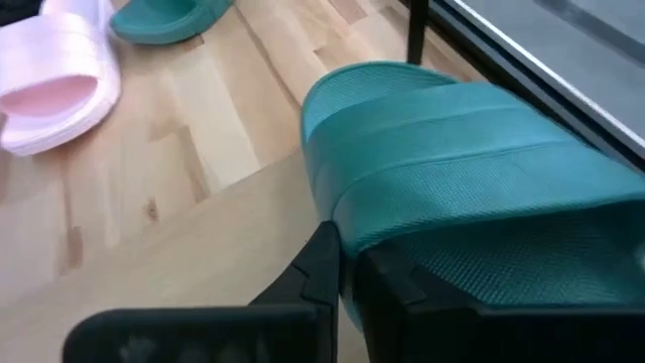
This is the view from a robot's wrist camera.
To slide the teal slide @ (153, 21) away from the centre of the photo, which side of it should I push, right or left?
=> right
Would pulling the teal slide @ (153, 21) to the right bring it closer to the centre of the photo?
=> yes
